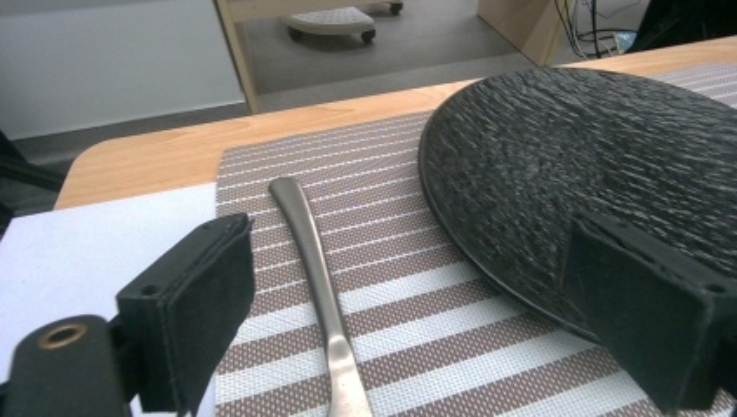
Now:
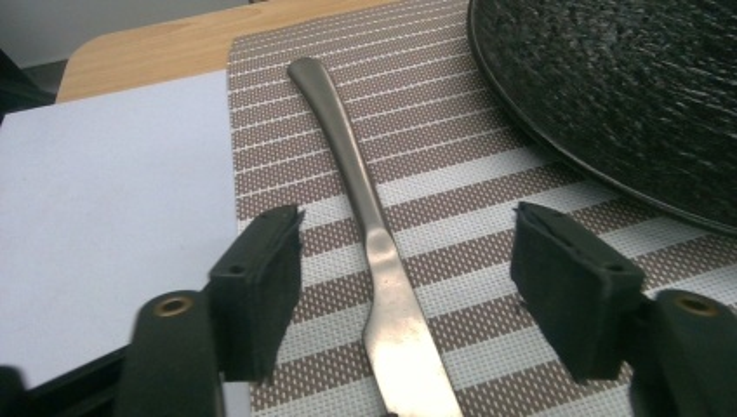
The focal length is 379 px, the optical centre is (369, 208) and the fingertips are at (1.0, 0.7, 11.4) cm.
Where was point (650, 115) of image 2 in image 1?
[563, 238]
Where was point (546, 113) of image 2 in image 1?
[478, 238]
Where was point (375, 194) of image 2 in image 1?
[337, 302]
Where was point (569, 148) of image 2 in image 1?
[493, 270]
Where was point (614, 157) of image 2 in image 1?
[530, 277]
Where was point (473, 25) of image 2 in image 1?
[422, 157]
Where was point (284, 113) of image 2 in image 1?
[263, 225]
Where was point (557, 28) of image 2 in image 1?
[491, 160]
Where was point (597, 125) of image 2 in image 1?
[519, 247]
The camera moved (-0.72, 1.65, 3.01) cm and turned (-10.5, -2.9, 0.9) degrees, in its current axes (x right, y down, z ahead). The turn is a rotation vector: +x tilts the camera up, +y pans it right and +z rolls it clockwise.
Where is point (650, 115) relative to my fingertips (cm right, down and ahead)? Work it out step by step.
Match in image 1: (563, 238)
Lens distortion: small
Corrected for the turn = (563, 238) rotated by (10.5, 2.9, -0.9) degrees = (588, 165)
Disparity in x = 588 - 650 = -62 px
Pixels from centre = 588 - 369 = 219 px
Depth = (focal length · move right - pixels from centre · move ahead) / disparity = (379 · (-0.72) - 219 · 3.01) / (-62) = (-272.88 - 659.19) / (-62) = -932.07 / (-62) = 15.0 cm
Right of the camera ≈ 11.3 cm
Down from the camera ≈ -3.7 cm
From the fingertips = (right, down, depth) - fingertips = (11.3, -3.7, 15.0) - (1.0, 0.7, 11.4) = (10.3, -4.4, 3.6) cm
Between the fingers? no
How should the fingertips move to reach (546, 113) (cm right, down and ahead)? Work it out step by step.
Match in image 1: (478, 238)
Lens distortion: small
Corrected for the turn = (478, 238) rotated by (10.5, 2.9, -0.9) degrees = (499, 166)
Disparity in y = 166 - 113 = 53 px
Pixels from centre = 166 - 208 = -42 px
Depth = (focal length · move down - pixels from centre · move ahead) / disparity = (379 · 1.65 - (-42) · 3.01) / 53 = (625.35 - (-126.42)) / 53 = 751.77 / 53 = 14.2 cm
Right of the camera = (x - centre x) · depth / focal length = (546 - 369) · 14.2 / 379 = 6.6 cm
Down from the camera = (y - centre y) · depth / focal length = (113 - 208) · 14.2 / 379 = -3.6 cm
From the fingertips = (right, down, depth) - fingertips = (6.6, -3.6, 14.2) - (1.0, 0.7, 11.4) = (5.6, -4.3, 2.8) cm
Between the fingers? no
